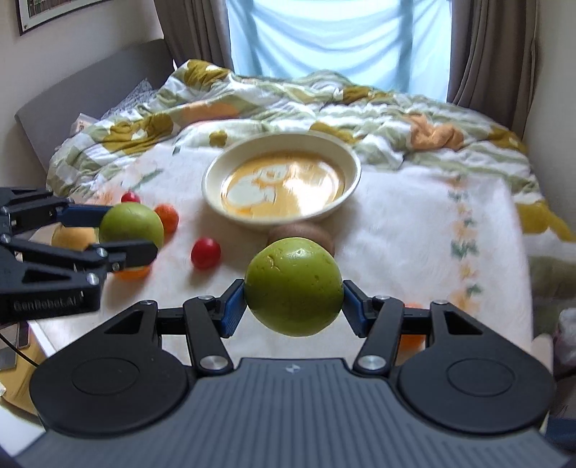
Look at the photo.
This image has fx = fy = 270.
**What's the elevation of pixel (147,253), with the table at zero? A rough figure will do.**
11cm

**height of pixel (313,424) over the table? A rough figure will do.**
16cm

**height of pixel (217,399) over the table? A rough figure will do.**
16cm

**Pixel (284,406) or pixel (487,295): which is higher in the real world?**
Pixel (284,406)

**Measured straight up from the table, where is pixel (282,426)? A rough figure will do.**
16cm

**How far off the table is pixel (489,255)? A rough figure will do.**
0cm

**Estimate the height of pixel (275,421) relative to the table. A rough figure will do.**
16cm

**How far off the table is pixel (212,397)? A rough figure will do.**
15cm

